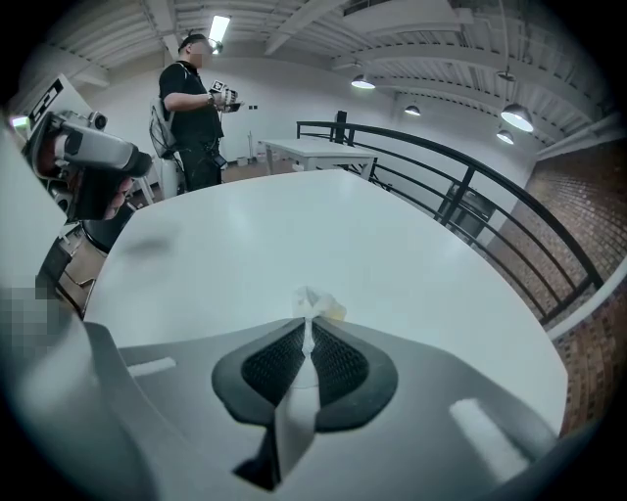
distance camera the spot at pixel (x=221, y=189)
[inches] Use a full sentence.
Answer:
The picture puts the spot at pixel (x=221, y=189) at a depth of 11.3in.
Are the camera and the spot at pixel (x=261, y=168) more than 80in apart? True or false?
Answer:
True
So how far away from us is the spot at pixel (x=201, y=321) in this picture in inches? Use a full sentence.
Answer:
The spot at pixel (x=201, y=321) appears at a camera distance of 4.1in.
distance camera the spot at pixel (x=217, y=304)
[inches] Use a full sentence.
Answer:
The spot at pixel (x=217, y=304) is at a depth of 4.6in.
Need to know if the spot at pixel (x=287, y=134) is further from the camera than the spot at pixel (x=344, y=199). True or false?
Answer:
True
Tell me if the spot at pixel (x=296, y=194) is nearer to the camera than 20in. True or false?
Answer:
True
